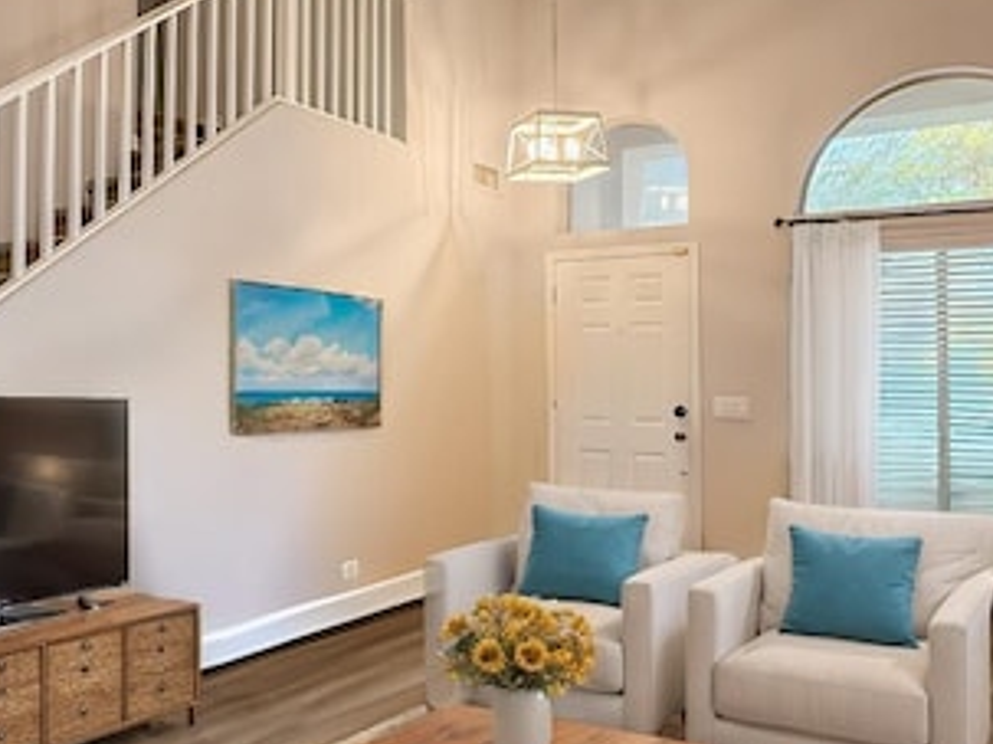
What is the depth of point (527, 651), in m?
2.553
